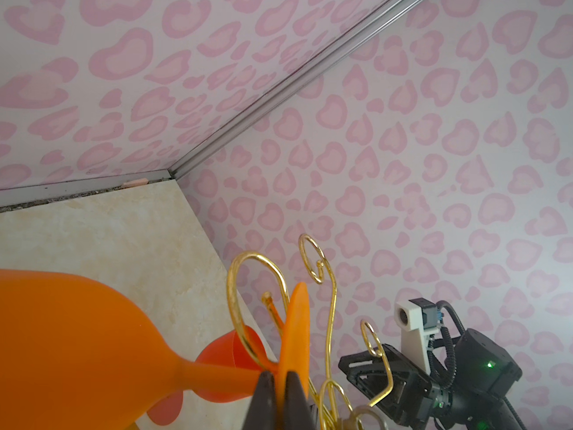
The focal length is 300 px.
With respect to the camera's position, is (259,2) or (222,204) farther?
(222,204)

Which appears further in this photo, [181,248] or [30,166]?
[181,248]

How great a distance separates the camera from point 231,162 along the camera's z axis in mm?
761

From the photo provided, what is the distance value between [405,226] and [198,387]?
2.234 ft

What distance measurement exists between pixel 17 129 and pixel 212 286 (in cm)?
45.0

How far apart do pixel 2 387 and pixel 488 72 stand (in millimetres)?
807

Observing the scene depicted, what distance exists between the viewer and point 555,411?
0.731m

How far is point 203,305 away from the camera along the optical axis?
0.611 meters

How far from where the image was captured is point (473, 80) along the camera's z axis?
2.077 ft

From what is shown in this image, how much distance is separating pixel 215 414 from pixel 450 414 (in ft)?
1.220

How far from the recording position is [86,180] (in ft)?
1.663

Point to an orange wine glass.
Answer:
(2, 367)

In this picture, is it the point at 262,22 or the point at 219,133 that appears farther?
the point at 219,133

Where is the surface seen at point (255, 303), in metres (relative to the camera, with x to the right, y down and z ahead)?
(-0.090, 0.233, 0.826)

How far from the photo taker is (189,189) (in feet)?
2.615

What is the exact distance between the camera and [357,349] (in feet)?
2.639

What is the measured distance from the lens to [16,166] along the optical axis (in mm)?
362

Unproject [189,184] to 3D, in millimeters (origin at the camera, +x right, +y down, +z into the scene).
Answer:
(-265, -77, 793)
